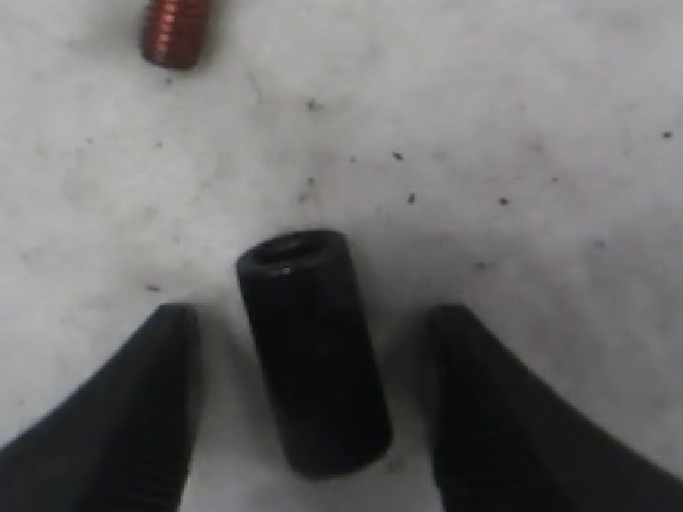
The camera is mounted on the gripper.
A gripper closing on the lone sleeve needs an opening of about 17 mm.
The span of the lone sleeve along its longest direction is 38 mm.
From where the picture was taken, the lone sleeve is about 109 mm away.
